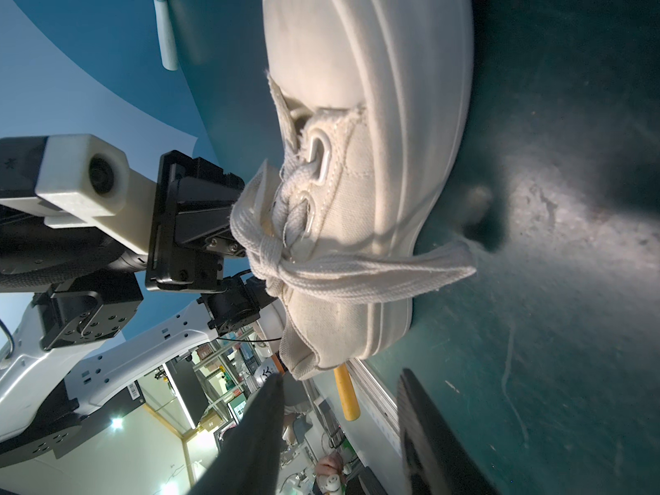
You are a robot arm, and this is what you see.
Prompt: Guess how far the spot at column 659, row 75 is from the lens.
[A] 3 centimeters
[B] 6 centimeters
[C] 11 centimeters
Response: B

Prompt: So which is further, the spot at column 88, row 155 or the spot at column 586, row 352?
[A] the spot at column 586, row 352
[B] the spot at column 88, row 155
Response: B

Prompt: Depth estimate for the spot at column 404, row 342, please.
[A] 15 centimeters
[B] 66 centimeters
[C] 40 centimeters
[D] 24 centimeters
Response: D

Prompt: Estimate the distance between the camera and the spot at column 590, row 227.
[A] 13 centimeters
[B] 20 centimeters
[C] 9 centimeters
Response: C

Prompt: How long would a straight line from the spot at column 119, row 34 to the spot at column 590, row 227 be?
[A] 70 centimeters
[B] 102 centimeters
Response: A

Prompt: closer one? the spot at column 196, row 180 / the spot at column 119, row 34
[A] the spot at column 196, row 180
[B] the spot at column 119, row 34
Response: A

